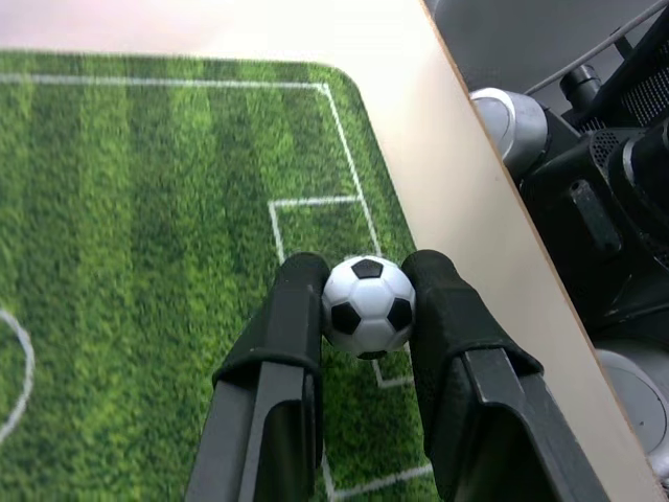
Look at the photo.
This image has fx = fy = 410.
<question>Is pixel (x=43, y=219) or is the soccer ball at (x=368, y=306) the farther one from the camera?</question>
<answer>pixel (x=43, y=219)</answer>
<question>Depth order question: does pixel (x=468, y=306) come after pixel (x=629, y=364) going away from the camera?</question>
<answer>Nope</answer>
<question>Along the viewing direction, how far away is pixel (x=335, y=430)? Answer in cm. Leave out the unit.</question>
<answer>9.9</answer>
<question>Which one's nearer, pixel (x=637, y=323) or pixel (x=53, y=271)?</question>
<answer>pixel (x=53, y=271)</answer>
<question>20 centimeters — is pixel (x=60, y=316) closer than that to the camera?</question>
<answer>Yep</answer>
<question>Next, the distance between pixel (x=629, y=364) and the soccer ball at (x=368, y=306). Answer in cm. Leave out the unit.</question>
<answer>26.5</answer>
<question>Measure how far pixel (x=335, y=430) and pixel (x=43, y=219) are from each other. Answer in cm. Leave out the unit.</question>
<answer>9.5</answer>
